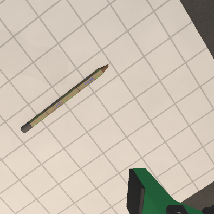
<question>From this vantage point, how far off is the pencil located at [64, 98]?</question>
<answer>about 12.6 in</answer>
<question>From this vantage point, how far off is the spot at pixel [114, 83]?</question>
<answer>about 13.3 in</answer>
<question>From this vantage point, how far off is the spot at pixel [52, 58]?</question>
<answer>about 12.3 in</answer>
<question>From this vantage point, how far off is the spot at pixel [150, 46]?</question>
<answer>about 13.2 in</answer>
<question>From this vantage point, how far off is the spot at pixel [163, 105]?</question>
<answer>about 14.1 in</answer>
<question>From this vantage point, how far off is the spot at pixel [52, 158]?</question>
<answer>about 13.7 in</answer>
